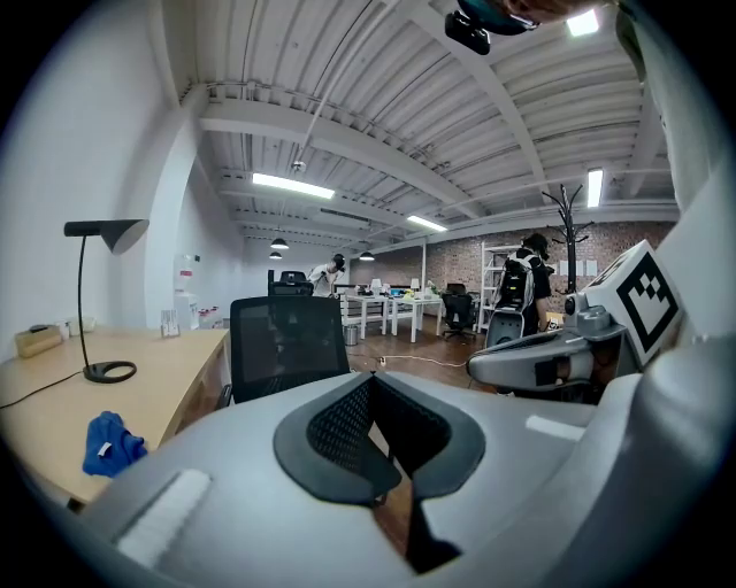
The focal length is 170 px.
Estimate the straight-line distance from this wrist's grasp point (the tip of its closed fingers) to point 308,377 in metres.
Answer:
0.707

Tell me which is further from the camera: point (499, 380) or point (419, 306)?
point (419, 306)

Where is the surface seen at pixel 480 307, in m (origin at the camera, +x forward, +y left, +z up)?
(3.589, -2.543, -0.382)

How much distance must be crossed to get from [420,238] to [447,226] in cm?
144.1

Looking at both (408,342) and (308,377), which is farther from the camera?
(408,342)

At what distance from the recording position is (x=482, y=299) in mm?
3570

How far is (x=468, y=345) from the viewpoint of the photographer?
280.1 cm

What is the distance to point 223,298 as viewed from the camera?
3.341m

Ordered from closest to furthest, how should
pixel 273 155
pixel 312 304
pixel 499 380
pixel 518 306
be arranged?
pixel 499 380
pixel 312 304
pixel 518 306
pixel 273 155

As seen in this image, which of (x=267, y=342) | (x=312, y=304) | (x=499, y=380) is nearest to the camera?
(x=499, y=380)

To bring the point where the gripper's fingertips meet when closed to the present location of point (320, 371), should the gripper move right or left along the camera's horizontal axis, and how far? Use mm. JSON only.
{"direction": "left", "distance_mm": 222}

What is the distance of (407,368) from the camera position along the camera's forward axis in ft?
6.758

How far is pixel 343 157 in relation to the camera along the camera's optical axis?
7.644ft

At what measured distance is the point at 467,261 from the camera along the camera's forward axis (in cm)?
434.5

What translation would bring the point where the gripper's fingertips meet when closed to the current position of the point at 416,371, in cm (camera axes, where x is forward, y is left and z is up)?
(184.6, -56.9, -93.1)

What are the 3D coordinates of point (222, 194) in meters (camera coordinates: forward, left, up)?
(2.725, 3.078, 2.022)

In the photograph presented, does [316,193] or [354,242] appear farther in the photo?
[354,242]

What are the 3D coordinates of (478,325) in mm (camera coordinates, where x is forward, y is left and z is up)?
(3582, -2527, -809)

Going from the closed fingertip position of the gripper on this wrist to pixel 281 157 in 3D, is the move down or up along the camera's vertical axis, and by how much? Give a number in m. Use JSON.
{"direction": "up", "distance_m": 2.162}

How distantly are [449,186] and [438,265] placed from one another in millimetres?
2623

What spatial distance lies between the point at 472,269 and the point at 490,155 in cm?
291.2

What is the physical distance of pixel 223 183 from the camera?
2.397 metres

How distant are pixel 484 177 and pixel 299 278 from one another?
3.503 meters

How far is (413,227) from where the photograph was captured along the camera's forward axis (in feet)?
16.162

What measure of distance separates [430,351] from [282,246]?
4192mm

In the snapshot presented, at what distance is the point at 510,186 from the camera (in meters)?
2.510

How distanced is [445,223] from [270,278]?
476.1 cm
